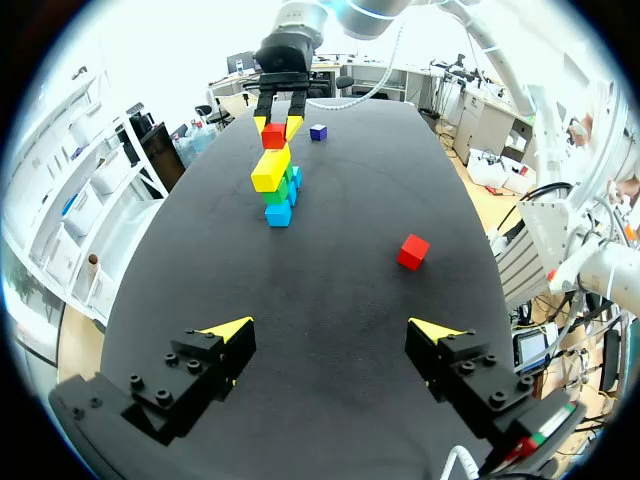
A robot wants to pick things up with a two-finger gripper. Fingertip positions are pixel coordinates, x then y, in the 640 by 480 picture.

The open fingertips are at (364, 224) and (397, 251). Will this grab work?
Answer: No

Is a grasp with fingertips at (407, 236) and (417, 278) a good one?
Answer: Yes

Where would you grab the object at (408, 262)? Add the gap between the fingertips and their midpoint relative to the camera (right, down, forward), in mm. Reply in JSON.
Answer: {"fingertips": [[395, 246], [427, 265]], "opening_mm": 52, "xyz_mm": [111, 15, 270]}

